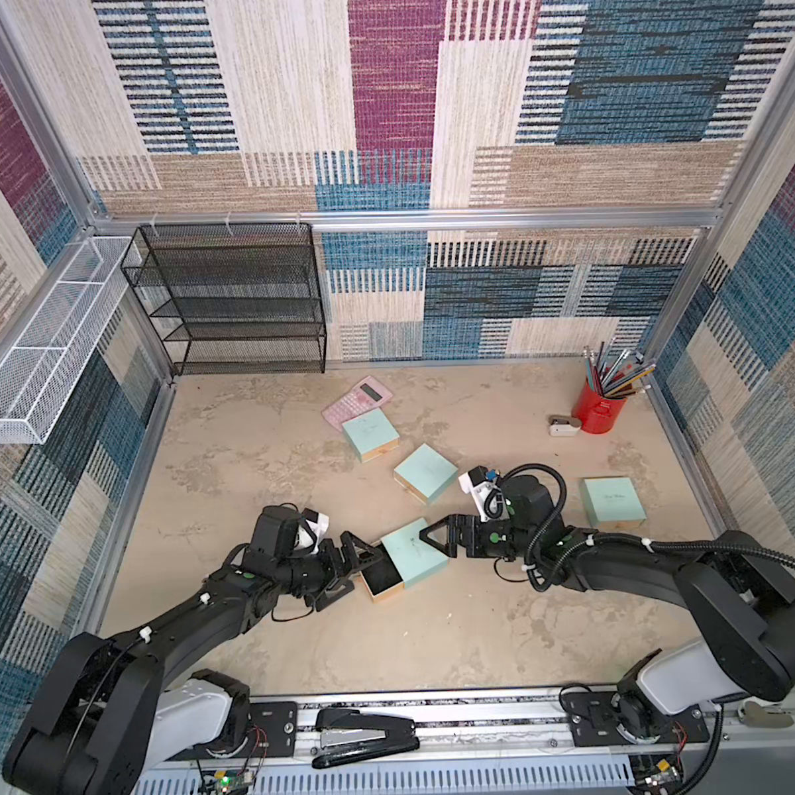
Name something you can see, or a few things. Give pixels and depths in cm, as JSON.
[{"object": "mint drawer jewelry box", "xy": [613, 499], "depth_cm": 95.9}, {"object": "mint jewelry box near calculator", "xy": [370, 435], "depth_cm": 105.4}, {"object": "black stapler", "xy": [343, 737], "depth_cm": 73.6}, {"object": "white tape dispenser", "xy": [564, 425], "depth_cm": 108.6}, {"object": "red pencil cup", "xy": [595, 413], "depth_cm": 104.1}, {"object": "pink calculator", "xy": [368, 395], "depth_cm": 114.7}]
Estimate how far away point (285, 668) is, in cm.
80.9
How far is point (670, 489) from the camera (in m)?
1.01
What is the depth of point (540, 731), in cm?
75.4
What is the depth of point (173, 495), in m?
1.01
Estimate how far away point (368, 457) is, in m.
1.05
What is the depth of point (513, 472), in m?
0.83
